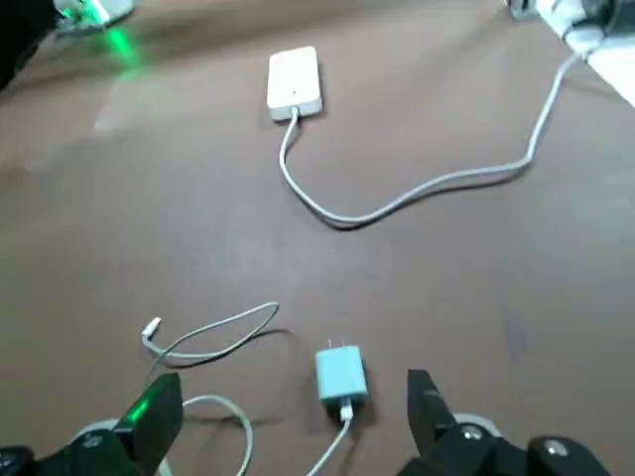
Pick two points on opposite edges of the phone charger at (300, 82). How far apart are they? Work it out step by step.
Real size ~ 8.8 cm
Edge pixels: (268, 86), (318, 81)
Size in pixels = sqrt((318 - 268)**2 + (86 - 81)**2) = 50 px
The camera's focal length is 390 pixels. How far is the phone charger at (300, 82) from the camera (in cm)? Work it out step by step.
Distance = focal length * real size / size in pixels = 390 * 8.8 / 50 = 68.6 cm
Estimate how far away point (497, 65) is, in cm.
62.1
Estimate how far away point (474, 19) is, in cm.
72.8
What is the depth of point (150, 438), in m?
0.11
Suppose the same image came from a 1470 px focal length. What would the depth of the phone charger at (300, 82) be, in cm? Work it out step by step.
Distance = focal length * real size / size in pixels = 1470 * 8.8 / 50 = 258.7 cm
